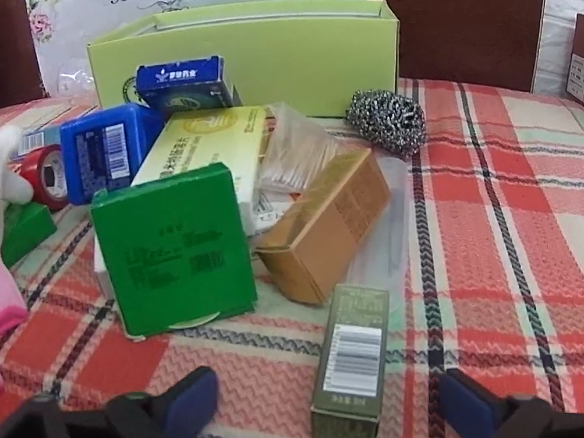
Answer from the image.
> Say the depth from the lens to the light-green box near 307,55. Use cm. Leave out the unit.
31.9
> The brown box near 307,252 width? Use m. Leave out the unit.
0.037
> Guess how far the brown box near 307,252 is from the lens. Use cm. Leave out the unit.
18.3
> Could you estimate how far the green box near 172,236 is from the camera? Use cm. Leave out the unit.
16.6
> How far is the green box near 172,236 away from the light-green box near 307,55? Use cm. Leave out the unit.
22.6
